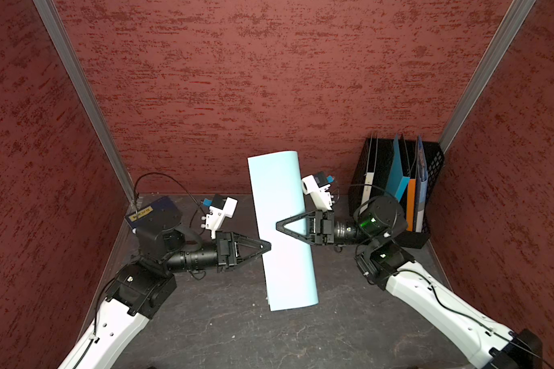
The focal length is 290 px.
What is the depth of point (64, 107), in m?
0.837
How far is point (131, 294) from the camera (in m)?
0.451
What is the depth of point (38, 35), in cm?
73.6
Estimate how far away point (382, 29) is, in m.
0.783
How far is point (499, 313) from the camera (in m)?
0.823
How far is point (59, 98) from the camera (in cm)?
81.8
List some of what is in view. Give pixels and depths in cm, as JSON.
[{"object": "dark blue box", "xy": [161, 217], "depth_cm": 46.6}, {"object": "orange book", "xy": [410, 205], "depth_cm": 93.7}, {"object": "blue patterned book", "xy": [421, 180], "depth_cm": 86.7}]
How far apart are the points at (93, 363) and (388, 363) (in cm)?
75.4
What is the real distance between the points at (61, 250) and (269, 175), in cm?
65.6
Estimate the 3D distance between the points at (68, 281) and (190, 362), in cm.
43.3
